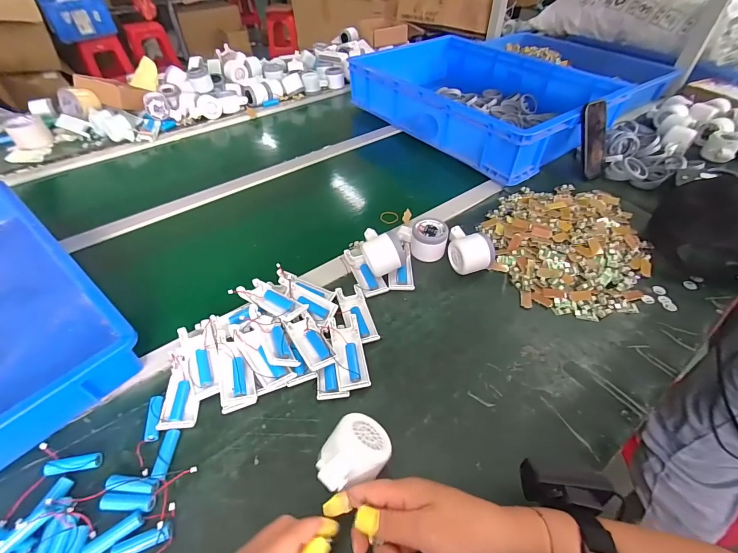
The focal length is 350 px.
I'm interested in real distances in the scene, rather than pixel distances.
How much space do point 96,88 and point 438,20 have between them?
114.5 centimetres

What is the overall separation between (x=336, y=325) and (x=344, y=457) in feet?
0.654

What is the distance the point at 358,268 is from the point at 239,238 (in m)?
0.478

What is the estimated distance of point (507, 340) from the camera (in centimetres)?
49.2

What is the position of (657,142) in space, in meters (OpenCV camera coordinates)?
(0.650, -0.303, 0.796)

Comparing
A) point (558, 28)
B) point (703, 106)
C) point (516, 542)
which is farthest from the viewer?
point (558, 28)

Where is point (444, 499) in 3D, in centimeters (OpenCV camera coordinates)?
(6.0, 17.9, 28.2)

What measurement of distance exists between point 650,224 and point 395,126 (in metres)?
0.607

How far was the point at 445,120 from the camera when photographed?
78.9cm

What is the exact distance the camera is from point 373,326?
0.499 metres

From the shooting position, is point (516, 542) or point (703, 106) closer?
point (516, 542)

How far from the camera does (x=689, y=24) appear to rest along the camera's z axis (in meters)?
0.984

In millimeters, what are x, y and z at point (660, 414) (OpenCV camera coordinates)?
(585, 277, 708)

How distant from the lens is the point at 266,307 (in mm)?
493

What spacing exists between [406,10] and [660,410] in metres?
1.610

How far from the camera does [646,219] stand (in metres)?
0.642

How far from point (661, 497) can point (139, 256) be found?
3.824 ft

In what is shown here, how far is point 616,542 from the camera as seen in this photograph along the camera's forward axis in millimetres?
269

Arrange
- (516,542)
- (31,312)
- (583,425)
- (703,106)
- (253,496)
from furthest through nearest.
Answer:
(703,106) → (31,312) → (583,425) → (253,496) → (516,542)

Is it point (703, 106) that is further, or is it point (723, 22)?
point (723, 22)

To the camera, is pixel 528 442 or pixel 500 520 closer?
pixel 500 520

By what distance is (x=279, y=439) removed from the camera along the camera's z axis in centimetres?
40.1

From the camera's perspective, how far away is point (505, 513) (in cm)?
27.8
